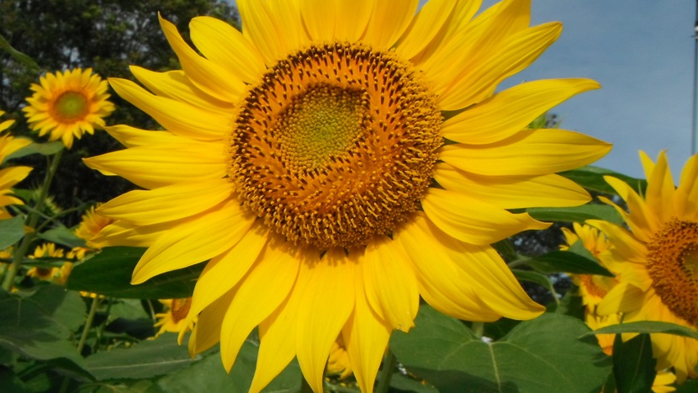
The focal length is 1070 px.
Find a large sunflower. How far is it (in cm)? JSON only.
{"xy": [346, 159], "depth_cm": 53.7}
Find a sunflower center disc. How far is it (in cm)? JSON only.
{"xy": [335, 145], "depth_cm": 54.9}
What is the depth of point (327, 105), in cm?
56.9
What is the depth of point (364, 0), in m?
0.562
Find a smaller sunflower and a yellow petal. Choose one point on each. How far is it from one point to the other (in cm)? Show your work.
Smaller sunflower: pixel (68, 104), depth ≈ 169.9 cm
Yellow petal: pixel (528, 152), depth ≈ 49.4 cm
Gap in the image plane ≈ 49.7 cm
Depth gap = 169.9 - 49.4 = 120.5 cm
Straight-line distance = sqrt(gap in the image plane^2 + depth gap^2) = sqrt(49.7^2 + 120.5^2) = 130.3 cm
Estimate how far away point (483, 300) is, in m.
0.475
